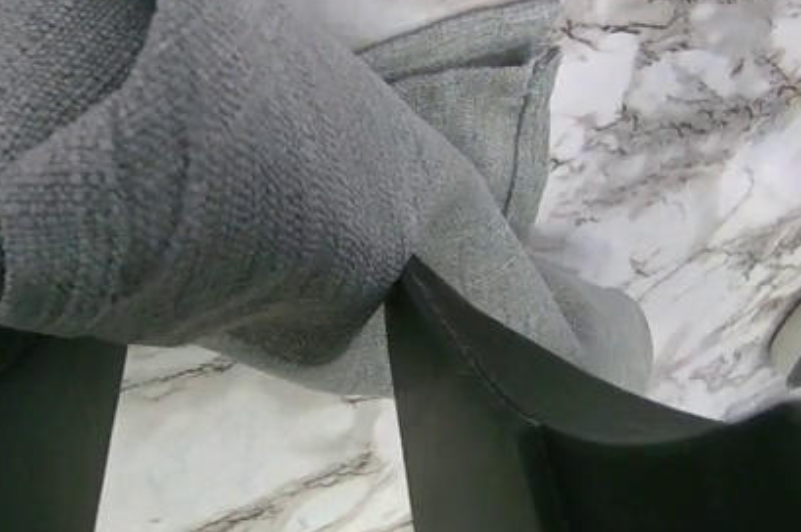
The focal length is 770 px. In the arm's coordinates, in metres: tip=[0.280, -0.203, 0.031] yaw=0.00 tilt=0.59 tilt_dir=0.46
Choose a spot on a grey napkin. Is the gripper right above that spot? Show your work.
Grey napkin: pixel (120, 149)
Going straight down, the gripper lands at: (256, 266)
Offset right in the image ~ -0.030 m
Offset up in the image ~ 0.052 m
Image right, in the arm's axes = (cos(yaw), sin(yaw)) = (cos(0.00), sin(0.00)) = (1.000, 0.000)
Image up, in the arm's axes = (-sin(yaw), cos(yaw)) = (0.000, 1.000)
Move = offset right * image right + offset up * image up = -0.030 * (1.000, 0.000) + 0.052 * (0.000, 1.000) = (-0.030, 0.052) m
New position = tip + move = (0.280, -0.203) + (-0.030, 0.052) = (0.250, -0.151) m
Length of the move = sqrt((-0.030)**2 + 0.052**2) = 0.060 m
Lined up (within 0.02 m)? 0.060 >= 0.02, so no
